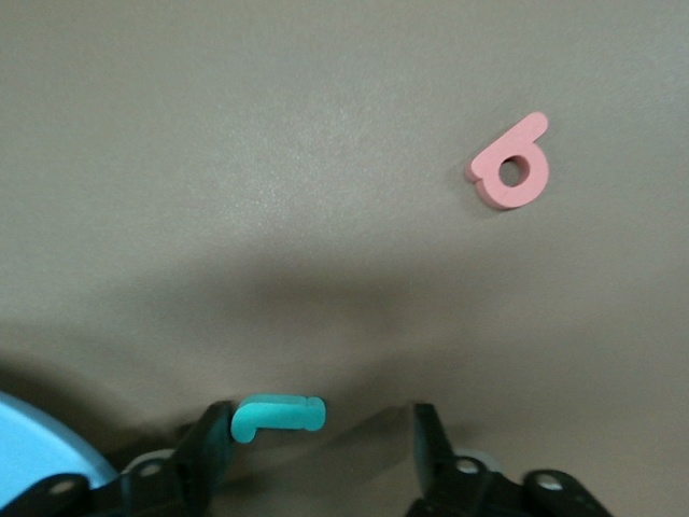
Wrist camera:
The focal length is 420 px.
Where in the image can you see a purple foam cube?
There isn't a purple foam cube in this view.

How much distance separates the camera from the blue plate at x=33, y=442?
The depth is 132 millimetres.

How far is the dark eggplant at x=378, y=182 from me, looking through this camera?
I don't see any dark eggplant in this image.

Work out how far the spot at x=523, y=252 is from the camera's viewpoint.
The depth is 154 millimetres.

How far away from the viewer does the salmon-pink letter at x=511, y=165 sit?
Approximately 152 millimetres.

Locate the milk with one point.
I can't tell, because I don't see any milk.

